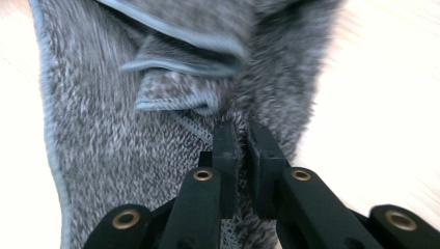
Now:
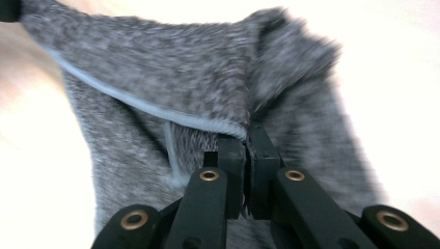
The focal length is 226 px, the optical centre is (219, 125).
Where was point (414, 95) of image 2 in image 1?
[413, 50]
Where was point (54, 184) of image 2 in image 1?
[23, 113]
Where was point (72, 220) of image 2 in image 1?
[41, 150]
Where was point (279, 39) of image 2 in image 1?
out of view
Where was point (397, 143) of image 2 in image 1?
[389, 96]
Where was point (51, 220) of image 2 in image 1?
[18, 149]
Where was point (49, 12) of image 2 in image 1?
out of view
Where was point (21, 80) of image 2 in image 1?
out of view
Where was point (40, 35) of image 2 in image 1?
out of view
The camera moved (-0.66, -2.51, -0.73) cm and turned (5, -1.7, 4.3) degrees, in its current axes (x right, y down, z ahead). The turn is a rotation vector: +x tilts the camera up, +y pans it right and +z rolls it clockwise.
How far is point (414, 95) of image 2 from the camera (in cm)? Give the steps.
Same point in image 1: (413, 50)
Lens distortion: small
Without the rotation = (413, 50) rotated by (-5, 1.7, -4.3) degrees = (414, 55)
Shift in y = 55 - 95 = -40 px
Pixels from centre = 55 - 125 = -70 px
Depth = (focal length * move down - pixels from centre * move ahead) / shift = (226 * (-2.51) - (-70) * (-0.73)) / (-40) = (-567.26 - 51.1) / (-40) = -618.36 / (-40) = 15.5 cm
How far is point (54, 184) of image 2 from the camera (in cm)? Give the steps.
Same point in image 1: (23, 113)
Lens distortion: small
Without the rotation = (23, 113) rotated by (-5, 1.7, -4.3) degrees = (34, 147)
Shift in y = 147 - 184 = -37 px
Pixels from centre = 147 - 125 = 22 px
Depth = (focal length * move down - pixels from centre * move ahead) / shift = (226 * (-2.51) - 22 * (-0.73)) / (-37) = (-567.26 - (-16.06)) / (-37) = -551.2 / (-37) = 14.9 cm
